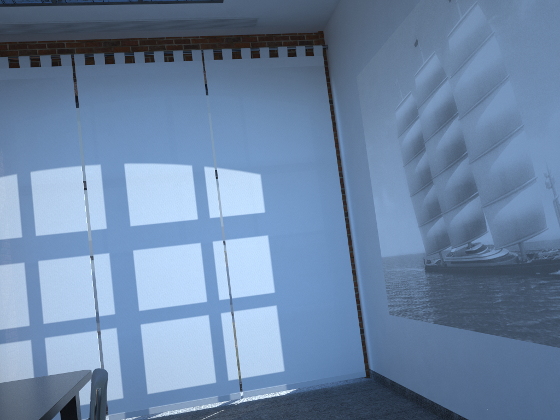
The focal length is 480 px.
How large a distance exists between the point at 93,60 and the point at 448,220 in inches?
159

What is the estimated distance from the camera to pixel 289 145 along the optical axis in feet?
17.6

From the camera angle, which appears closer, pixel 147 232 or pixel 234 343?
pixel 147 232

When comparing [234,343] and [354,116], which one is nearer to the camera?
[354,116]

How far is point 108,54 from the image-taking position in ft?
16.8

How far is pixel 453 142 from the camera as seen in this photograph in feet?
10.7

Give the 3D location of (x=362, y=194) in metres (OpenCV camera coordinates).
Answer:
(0.85, -0.35, 4.99)

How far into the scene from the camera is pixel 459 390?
11.6 feet

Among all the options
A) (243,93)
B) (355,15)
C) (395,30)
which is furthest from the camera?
(243,93)

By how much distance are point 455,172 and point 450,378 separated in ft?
5.08

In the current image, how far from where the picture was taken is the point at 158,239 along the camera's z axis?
5027 millimetres

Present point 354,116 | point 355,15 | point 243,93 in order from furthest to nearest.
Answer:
point 243,93
point 354,116
point 355,15

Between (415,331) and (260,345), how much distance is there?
1.71m

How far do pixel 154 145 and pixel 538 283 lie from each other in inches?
153

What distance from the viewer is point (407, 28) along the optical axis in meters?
3.71

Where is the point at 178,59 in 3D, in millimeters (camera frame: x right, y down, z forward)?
(-1104, -1834, 5244)

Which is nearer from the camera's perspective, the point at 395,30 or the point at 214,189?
the point at 395,30

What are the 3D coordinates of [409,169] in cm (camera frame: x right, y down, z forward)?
(105, -49, 393)

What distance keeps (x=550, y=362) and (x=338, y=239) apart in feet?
9.73

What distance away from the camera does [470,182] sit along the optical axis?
10.3ft

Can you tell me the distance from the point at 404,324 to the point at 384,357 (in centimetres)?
72

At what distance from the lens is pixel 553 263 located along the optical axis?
2488 millimetres

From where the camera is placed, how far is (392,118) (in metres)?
4.13
